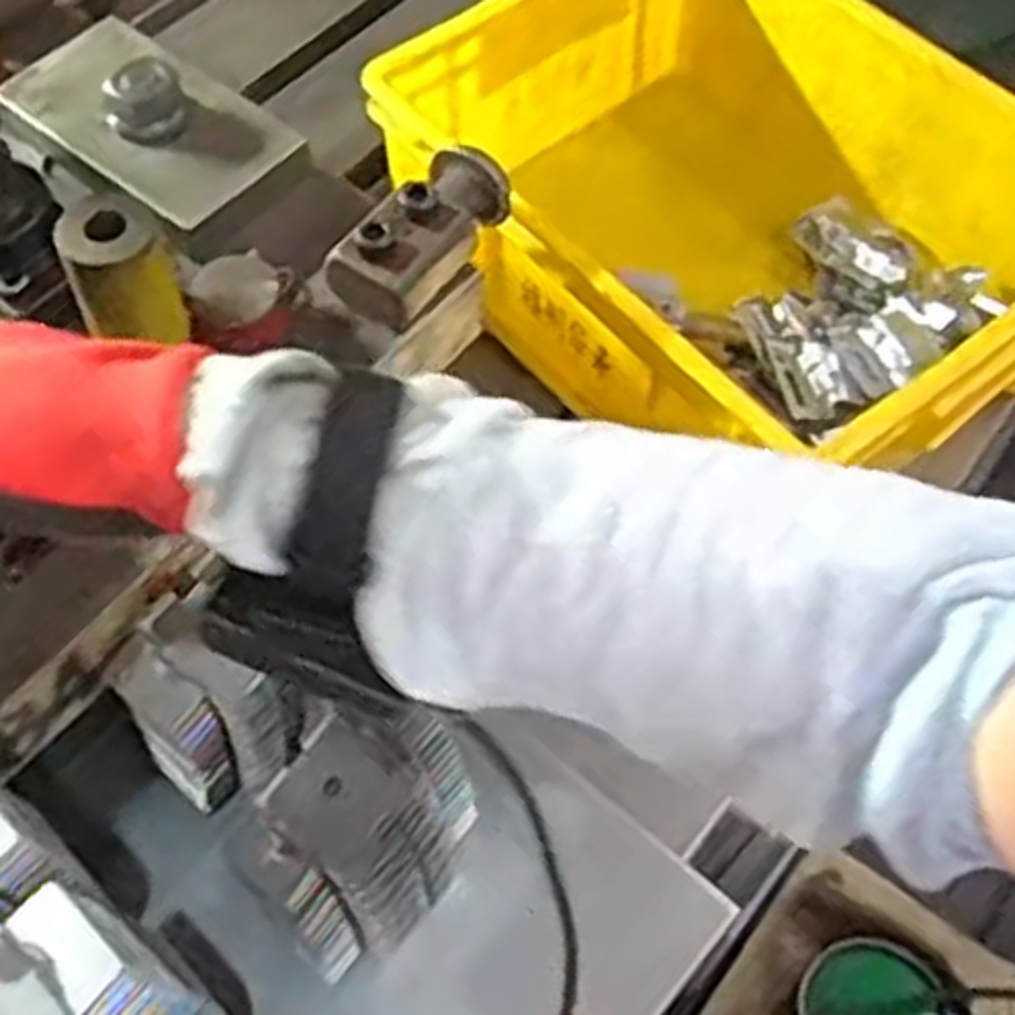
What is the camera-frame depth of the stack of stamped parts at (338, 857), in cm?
53.6
